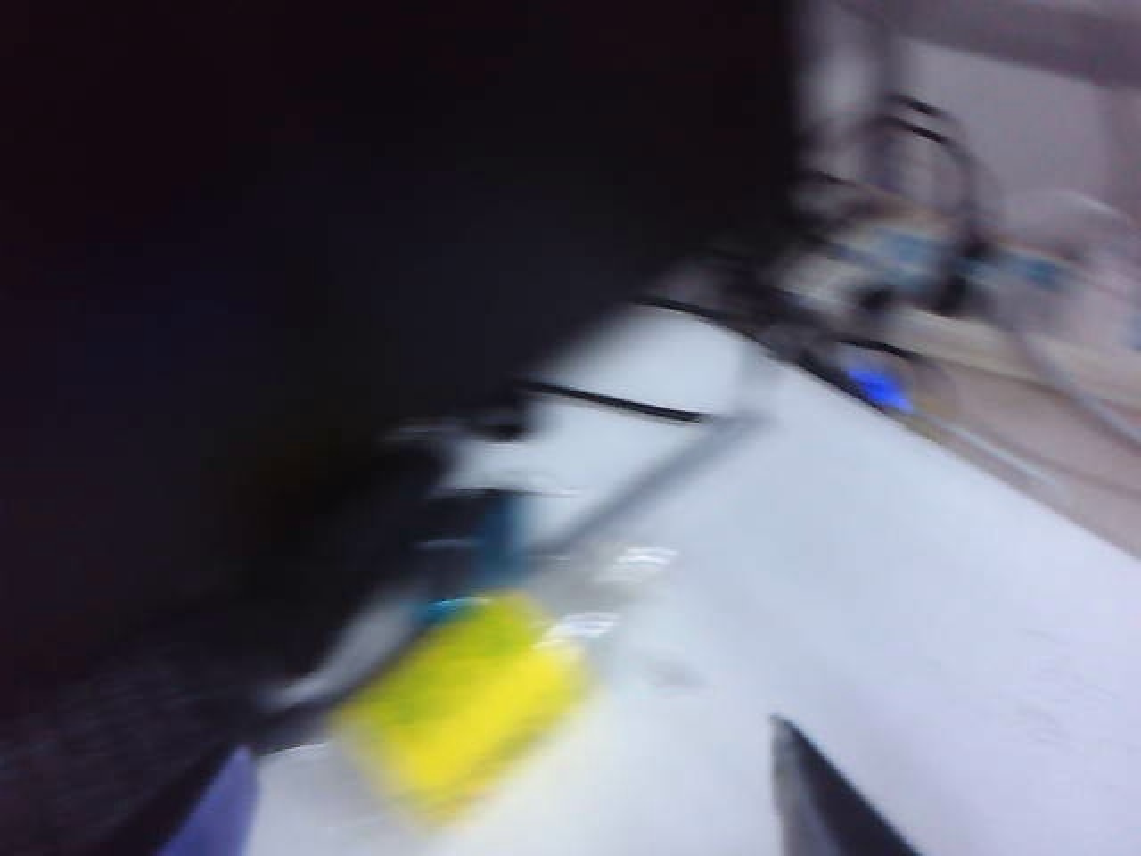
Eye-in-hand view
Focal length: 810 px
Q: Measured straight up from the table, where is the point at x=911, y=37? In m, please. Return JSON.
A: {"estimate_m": 0.081}
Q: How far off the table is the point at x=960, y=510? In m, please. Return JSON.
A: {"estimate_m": 0.000}
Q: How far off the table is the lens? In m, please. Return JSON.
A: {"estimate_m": 0.352}
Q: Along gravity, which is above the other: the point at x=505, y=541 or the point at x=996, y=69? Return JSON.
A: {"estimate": "point at x=996, y=69"}
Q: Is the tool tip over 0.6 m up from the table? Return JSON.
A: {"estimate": false}
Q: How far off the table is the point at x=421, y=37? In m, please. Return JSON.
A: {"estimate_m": 0.247}
